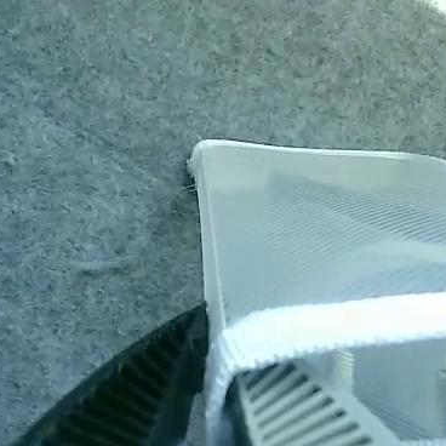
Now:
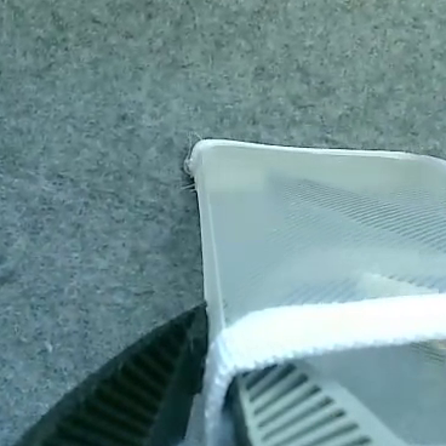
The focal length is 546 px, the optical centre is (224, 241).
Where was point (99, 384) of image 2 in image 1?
on the gripper
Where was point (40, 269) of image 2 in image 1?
[152, 270]
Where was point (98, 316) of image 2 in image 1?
hidden
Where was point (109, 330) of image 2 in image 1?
hidden
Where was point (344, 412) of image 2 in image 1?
on the gripper
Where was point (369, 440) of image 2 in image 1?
on the gripper
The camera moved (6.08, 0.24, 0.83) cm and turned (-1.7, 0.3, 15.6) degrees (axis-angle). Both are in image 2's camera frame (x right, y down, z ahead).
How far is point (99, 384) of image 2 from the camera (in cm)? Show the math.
Same point in image 1: it moves with the camera, so can't triangulate
Estimated depth ≈ 10.6 cm
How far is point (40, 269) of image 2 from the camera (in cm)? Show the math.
Same point in image 1: (152, 270)
Lens distortion: small
Without the rotation = (152, 270) rotated by (1.7, -0.3, -15.6) degrees = (157, 273)
Shift in x = 157 - 40 = 117 px
Pixels from centre = 157 - 224 = -67 px
Depth = (focal length * move right - pixels from centre * move ahead) / shift = (546 * 6.08 - (-67) * 0.83) / 117 = (3319.68 - (-55.61)) / 117 = 3375.29 / 117 = 28.8 cm
